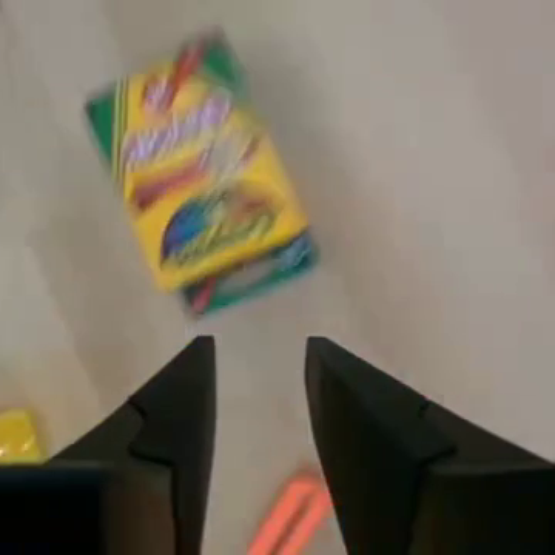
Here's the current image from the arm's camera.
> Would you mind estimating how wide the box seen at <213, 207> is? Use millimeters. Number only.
71
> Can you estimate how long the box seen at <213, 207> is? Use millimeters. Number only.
111
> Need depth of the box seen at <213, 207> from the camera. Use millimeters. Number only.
217
